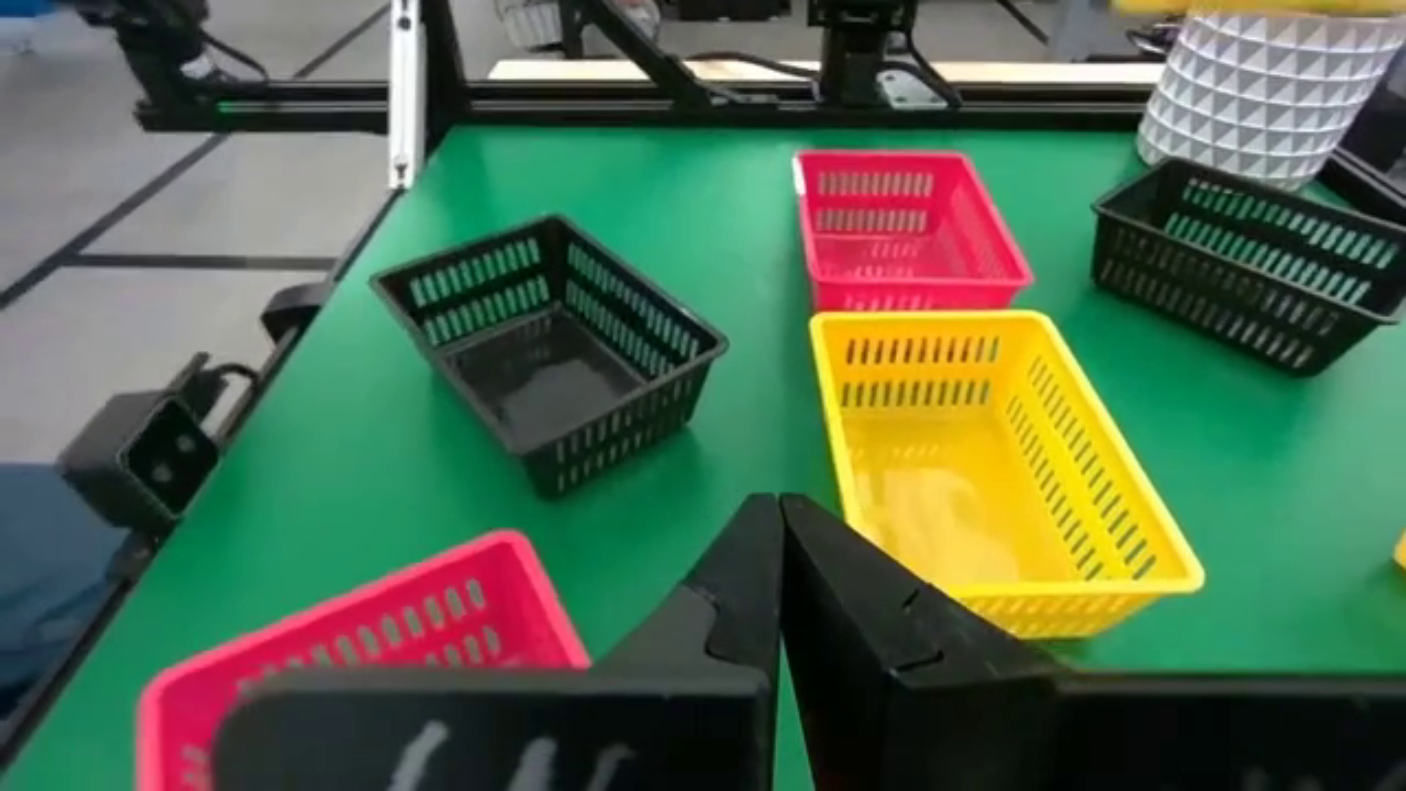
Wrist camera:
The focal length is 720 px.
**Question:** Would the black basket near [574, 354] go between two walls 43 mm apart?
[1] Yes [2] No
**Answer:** [2]

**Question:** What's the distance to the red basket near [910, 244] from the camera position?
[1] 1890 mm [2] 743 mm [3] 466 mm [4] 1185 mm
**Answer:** [3]

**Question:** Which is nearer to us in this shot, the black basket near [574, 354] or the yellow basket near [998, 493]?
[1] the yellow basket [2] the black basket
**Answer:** [1]

